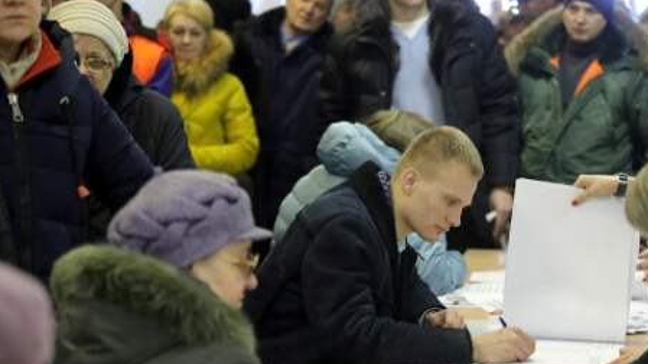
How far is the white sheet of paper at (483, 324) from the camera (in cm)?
359.2
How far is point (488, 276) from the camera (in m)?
4.723
